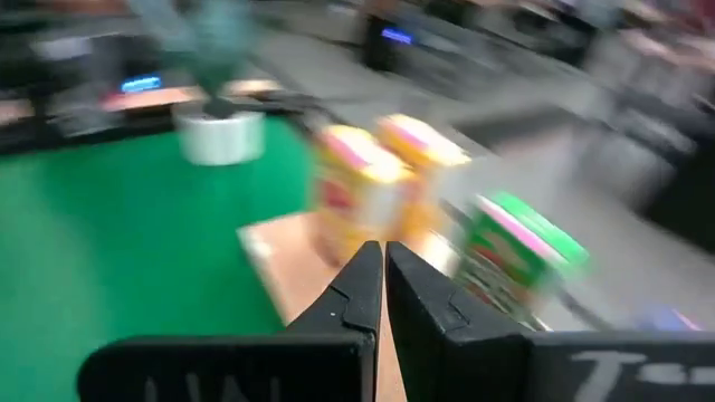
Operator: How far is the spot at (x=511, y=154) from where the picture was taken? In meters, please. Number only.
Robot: 2.67
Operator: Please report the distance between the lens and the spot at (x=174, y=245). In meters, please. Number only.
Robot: 0.43
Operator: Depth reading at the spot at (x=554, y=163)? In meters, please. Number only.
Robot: 2.62
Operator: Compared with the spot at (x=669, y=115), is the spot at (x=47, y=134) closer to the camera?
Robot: yes
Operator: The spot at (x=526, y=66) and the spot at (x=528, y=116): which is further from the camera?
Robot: spot at (x=526, y=66)
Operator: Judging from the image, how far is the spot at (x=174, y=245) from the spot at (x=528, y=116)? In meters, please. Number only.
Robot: 3.53
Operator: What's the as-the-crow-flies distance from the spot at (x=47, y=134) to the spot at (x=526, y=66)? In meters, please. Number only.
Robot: 4.68
